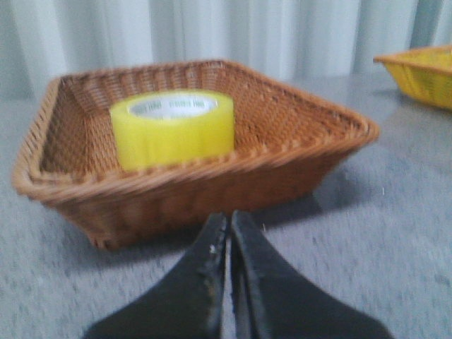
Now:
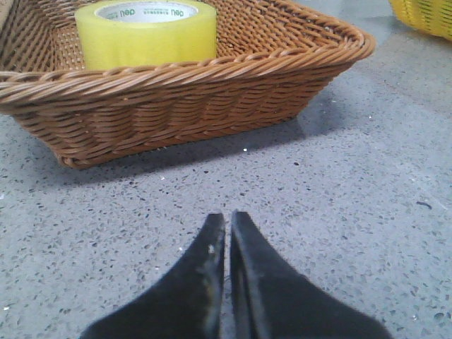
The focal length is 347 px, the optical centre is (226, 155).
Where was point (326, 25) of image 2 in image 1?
[333, 114]
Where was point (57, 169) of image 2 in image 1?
[90, 251]
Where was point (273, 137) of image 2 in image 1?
[291, 215]
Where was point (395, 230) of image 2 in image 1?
[417, 311]
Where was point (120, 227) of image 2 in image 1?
hidden
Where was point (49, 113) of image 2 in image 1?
[89, 207]
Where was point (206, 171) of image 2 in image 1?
hidden
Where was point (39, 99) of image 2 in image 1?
[84, 200]
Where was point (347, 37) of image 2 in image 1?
[353, 125]
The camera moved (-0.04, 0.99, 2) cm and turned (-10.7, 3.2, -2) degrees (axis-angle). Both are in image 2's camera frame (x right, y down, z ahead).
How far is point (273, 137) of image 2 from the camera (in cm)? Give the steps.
In image 1: (291, 215)
Lens distortion: small
Corrected for the turn = (291, 215) rotated by (10.7, -3.2, 2) degrees = (269, 151)
Parallax in y = 151 − 137 = 14 px
Pixels from centre = 151 − 155 = -4 px
Depth = (focal length × move down − pixels from centre × move ahead) ÷ parallax = (347 × 0.99 − (-4) × 2) ÷ 14 = (343.53 − (-8)) ÷ 14 = 351.53 ÷ 14 = 25.1 cm
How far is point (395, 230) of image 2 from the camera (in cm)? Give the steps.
In image 1: (417, 311)
Lens distortion: small
Corrected for the turn = (417, 311) rotated by (10.7, -3.2, 2) degrees = (378, 241)
Parallax in x = 378 − 395 = -17 px
Pixels from centre = 378 − 226 = 152 px
Depth = (focal length × move right − pixels from centre × move ahead) ÷ parallax = (347 × (-0.04) − 152 × 2) ÷ (-17) = (-13.88 − 304) ÷ (-17) = -317.88 ÷ (-17) = 18.7 cm
